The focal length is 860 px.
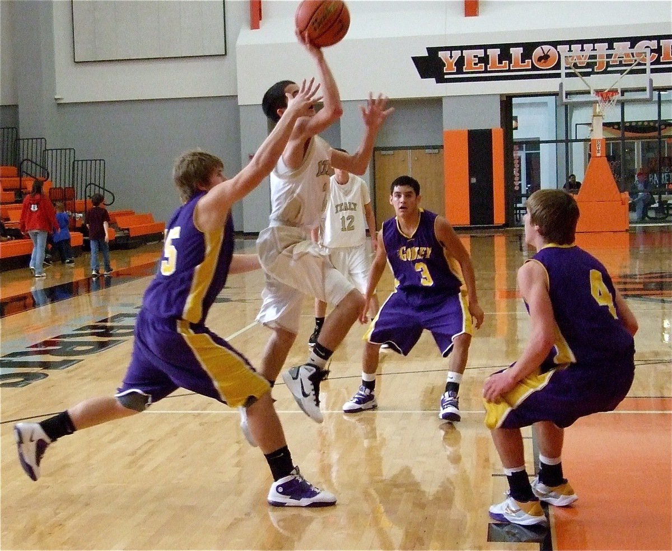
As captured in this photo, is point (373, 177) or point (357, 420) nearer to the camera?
point (357, 420)

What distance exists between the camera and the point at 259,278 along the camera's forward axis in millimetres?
12688

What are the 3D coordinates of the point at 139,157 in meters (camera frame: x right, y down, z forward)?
(-5.10, -3.08, 22.42)

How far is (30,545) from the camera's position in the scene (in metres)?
3.15

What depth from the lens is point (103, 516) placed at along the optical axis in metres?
3.44

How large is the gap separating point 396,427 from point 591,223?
1497 centimetres

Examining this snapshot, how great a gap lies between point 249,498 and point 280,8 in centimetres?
1928

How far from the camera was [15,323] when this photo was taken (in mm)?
8766

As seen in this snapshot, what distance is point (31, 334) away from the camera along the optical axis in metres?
8.12

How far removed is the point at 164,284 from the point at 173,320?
0.53 ft

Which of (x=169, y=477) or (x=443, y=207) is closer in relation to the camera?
(x=169, y=477)

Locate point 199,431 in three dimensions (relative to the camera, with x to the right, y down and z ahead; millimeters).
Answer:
(-746, 849, 4699)

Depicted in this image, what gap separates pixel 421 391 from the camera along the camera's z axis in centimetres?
553

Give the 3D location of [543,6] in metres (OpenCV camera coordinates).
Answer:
(4.91, -6.37, 20.44)

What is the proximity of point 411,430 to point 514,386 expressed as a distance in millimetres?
1581

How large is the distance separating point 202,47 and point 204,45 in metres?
0.07

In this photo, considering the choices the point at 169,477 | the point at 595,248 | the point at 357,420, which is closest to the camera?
the point at 169,477

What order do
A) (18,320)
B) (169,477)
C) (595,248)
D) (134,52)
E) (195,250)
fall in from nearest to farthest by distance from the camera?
(195,250) < (169,477) < (18,320) < (595,248) < (134,52)

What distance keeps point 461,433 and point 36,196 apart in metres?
10.6

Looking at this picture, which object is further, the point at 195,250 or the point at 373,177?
the point at 373,177

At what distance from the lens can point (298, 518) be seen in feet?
11.1

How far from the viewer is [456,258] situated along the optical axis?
199 inches

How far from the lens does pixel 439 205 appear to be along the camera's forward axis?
877 inches
